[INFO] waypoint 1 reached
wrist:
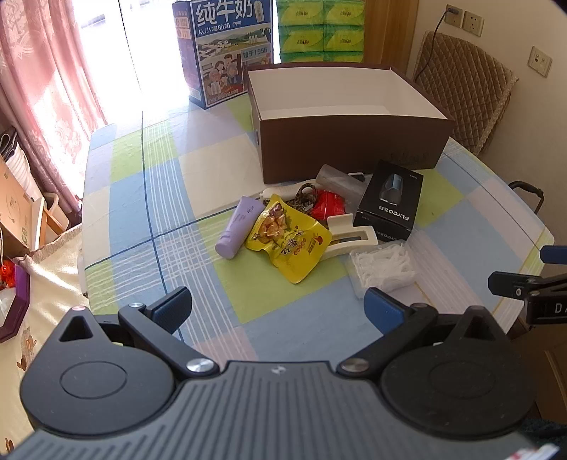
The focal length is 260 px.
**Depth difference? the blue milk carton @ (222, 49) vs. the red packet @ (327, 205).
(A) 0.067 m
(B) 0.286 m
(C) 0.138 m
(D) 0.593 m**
C

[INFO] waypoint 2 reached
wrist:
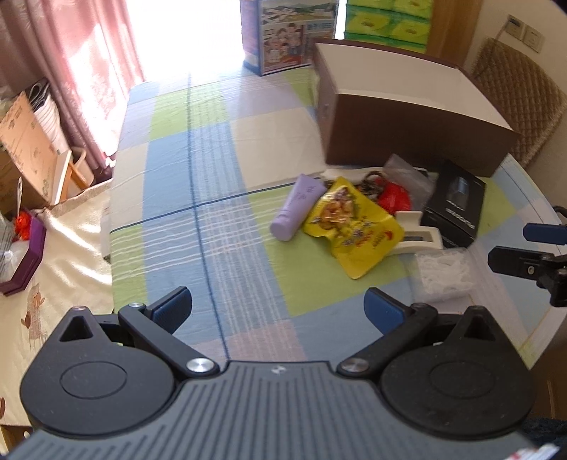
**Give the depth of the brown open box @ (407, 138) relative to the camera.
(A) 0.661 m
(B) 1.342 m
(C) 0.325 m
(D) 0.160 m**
C

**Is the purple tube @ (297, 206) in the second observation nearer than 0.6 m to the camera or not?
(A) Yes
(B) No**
A

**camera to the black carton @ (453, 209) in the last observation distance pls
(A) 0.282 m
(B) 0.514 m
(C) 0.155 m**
A

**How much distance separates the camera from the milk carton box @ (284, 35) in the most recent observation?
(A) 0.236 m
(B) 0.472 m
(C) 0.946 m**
B

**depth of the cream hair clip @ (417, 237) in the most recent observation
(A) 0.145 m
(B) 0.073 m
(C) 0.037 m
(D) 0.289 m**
D

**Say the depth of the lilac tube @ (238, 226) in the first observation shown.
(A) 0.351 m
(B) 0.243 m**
A

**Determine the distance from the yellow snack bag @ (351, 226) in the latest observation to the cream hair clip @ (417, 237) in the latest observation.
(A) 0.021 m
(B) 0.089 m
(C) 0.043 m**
B

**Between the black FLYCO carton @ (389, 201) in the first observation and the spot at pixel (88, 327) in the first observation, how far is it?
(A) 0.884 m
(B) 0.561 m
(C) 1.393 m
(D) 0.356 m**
D

